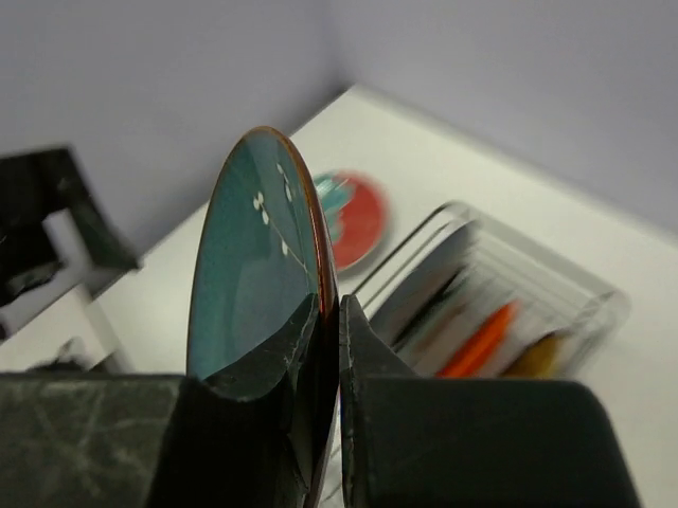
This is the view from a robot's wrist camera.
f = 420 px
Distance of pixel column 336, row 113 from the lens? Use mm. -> 889mm.
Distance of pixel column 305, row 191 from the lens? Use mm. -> 156mm.
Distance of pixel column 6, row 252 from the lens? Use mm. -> 311mm.
